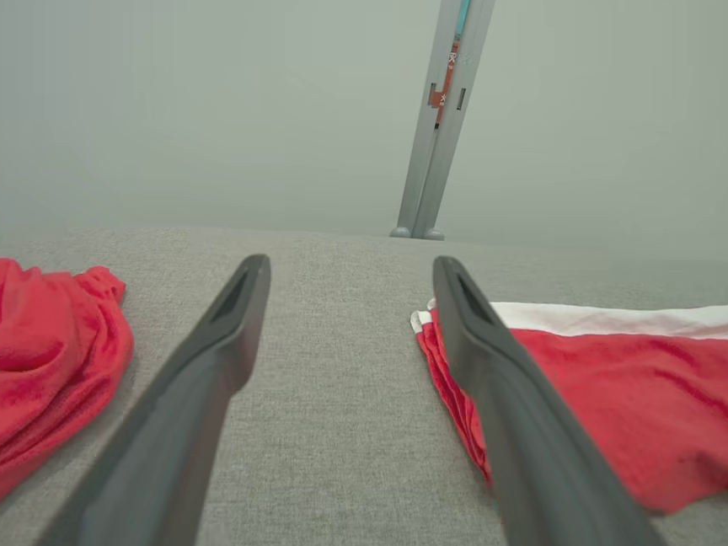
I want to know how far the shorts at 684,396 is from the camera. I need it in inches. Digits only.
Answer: 10.4
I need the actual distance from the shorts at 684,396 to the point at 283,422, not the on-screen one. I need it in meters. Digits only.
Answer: 0.245
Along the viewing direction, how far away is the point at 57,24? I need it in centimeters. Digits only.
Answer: 53.5
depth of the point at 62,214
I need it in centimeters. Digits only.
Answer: 68.9
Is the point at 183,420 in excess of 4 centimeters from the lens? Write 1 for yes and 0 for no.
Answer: 1
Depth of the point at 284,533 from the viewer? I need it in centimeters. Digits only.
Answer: 19.2
